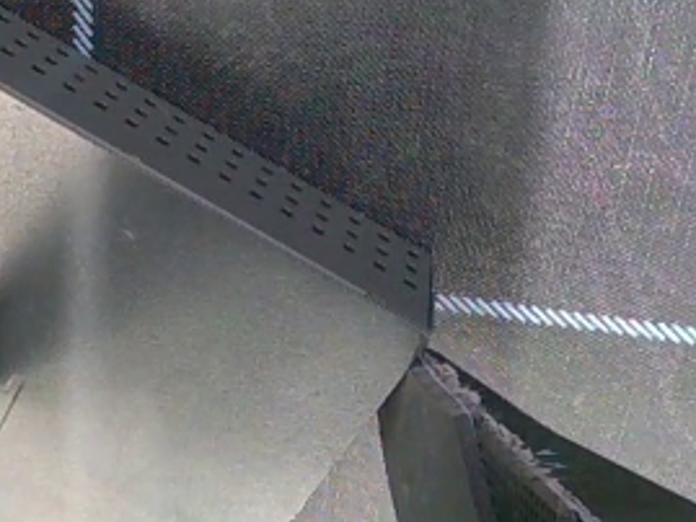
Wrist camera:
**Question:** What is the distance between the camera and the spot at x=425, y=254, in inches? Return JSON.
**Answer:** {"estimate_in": 6.0}

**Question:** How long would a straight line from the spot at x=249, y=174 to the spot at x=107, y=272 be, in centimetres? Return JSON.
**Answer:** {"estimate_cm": 2.4}

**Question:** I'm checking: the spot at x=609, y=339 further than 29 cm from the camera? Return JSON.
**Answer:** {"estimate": false}

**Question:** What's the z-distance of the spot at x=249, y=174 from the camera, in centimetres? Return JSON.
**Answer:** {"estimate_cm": 14.2}

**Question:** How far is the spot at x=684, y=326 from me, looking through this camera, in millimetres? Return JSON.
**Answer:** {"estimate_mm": 159}

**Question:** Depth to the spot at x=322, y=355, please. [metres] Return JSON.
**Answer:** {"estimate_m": 0.137}

